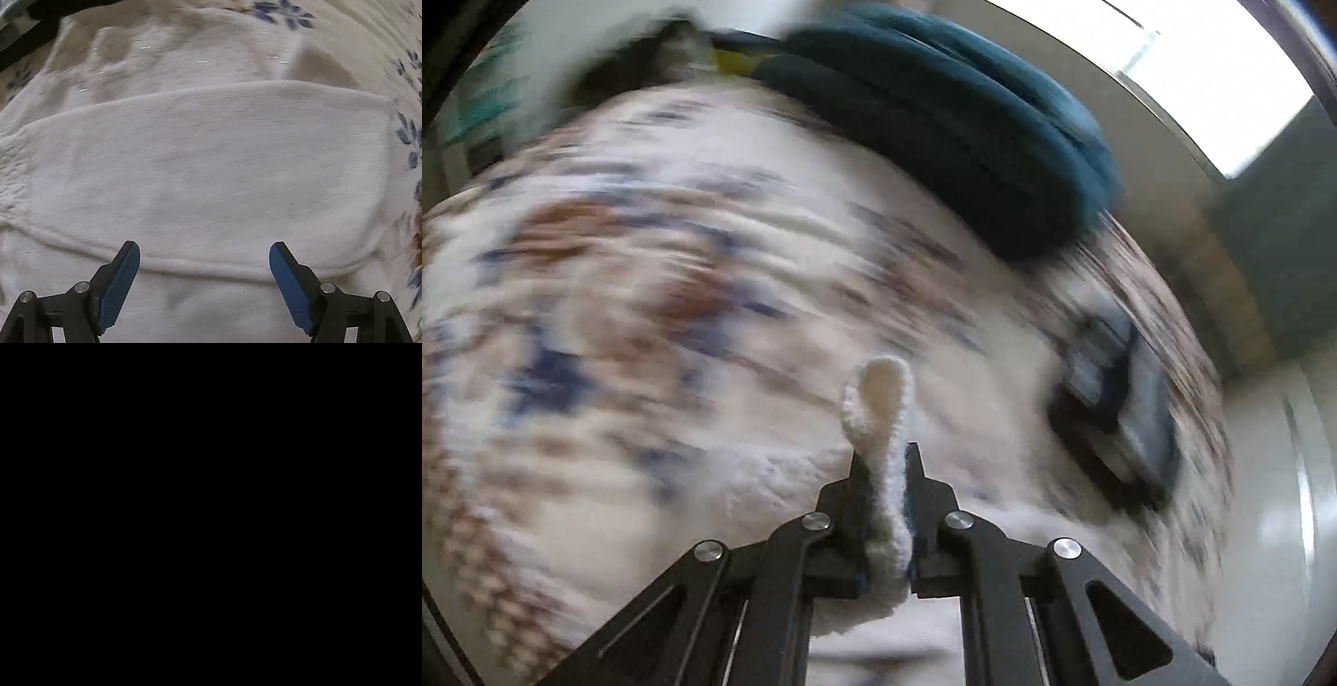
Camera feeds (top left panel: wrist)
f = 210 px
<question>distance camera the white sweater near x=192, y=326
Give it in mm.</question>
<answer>Depth: 149 mm.</answer>
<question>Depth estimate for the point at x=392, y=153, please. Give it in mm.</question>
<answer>154 mm.</answer>
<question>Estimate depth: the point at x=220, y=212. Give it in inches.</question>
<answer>Approximately 6.2 in.</answer>
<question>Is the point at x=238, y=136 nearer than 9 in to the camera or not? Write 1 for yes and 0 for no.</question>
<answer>1</answer>
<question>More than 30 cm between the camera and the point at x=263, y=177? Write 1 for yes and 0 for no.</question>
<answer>0</answer>
